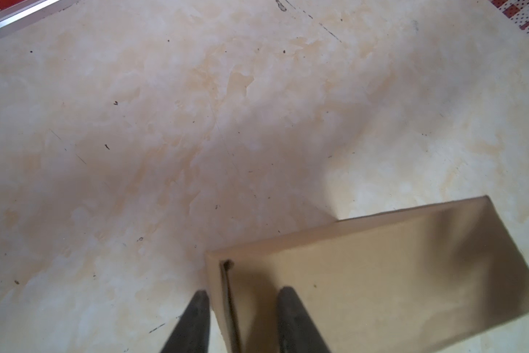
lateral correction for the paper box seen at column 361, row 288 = right
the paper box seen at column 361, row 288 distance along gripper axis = 0.01 m
